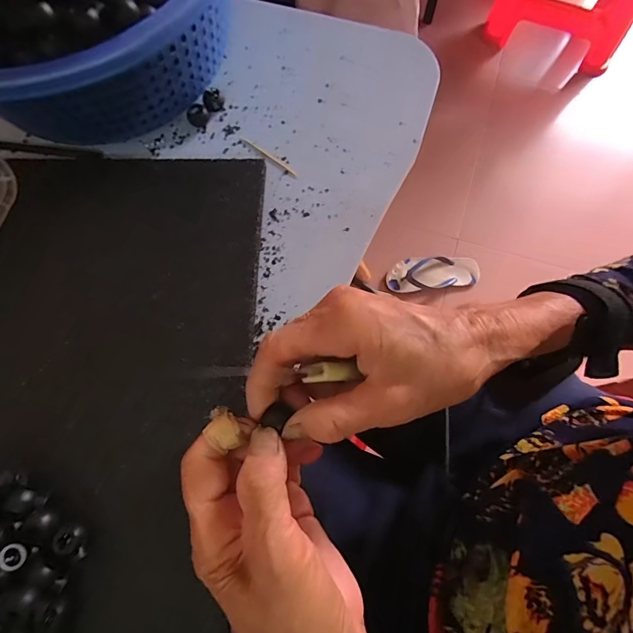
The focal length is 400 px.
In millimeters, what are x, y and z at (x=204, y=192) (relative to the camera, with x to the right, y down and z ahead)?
(-87, -96, 304)

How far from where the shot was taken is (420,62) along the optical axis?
35.0 centimetres

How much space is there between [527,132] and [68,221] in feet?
5.812

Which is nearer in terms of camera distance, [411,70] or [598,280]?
[598,280]

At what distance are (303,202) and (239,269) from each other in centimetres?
7.7

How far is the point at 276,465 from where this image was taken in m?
0.186

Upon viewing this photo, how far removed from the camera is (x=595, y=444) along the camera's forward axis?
296 millimetres

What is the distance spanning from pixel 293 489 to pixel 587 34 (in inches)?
68.80

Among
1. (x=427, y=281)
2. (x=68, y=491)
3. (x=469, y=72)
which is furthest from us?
(x=469, y=72)

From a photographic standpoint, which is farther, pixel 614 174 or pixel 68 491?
pixel 614 174

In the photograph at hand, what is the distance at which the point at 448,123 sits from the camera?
5.136 ft

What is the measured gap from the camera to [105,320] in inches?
10.82

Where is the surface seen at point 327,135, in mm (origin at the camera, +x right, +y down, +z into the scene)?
(9, -151, 328)

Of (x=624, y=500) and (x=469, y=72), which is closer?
(x=624, y=500)

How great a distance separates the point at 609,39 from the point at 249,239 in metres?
1.664

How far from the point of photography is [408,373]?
185 mm

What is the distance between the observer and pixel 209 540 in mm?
185

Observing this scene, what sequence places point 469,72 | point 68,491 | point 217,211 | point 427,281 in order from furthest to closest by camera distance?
point 469,72, point 427,281, point 217,211, point 68,491

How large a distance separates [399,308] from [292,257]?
0.415 ft

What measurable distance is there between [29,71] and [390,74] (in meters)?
0.270

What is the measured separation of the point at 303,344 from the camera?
19.0 centimetres

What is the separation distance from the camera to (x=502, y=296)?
103.8 centimetres

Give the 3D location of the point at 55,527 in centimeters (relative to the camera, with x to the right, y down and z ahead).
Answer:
(-15.3, 12.4, 23.2)
